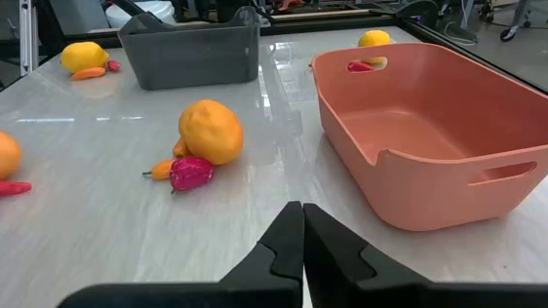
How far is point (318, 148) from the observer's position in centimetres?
33.8

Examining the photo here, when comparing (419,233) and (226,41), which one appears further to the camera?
(226,41)

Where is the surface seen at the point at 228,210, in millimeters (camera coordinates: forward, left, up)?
(269, 39, -48)

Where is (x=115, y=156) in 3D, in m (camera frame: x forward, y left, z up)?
(0.337, 0.170, -0.003)

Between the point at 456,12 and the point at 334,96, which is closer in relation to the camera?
the point at 334,96

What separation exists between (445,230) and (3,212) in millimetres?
370

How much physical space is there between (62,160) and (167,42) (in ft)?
0.65

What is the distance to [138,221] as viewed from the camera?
0.26 m

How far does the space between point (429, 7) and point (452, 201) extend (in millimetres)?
617

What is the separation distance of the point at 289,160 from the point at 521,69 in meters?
2.58

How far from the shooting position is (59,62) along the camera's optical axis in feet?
1.96

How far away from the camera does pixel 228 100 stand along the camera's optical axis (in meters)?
0.43

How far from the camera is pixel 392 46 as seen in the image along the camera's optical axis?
13.79 inches

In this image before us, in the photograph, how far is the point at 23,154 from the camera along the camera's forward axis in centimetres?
34.4

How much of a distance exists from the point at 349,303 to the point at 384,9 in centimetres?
79.0

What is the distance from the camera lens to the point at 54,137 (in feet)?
1.22

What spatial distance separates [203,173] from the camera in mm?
288

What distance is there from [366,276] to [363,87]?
0.33 m

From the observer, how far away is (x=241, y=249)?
23.7cm

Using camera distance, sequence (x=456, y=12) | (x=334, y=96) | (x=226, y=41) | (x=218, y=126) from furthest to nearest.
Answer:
(x=456, y=12), (x=226, y=41), (x=334, y=96), (x=218, y=126)

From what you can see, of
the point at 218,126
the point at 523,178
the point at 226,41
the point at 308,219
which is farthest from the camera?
the point at 226,41

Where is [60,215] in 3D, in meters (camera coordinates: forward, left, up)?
(0.268, 0.183, -0.053)
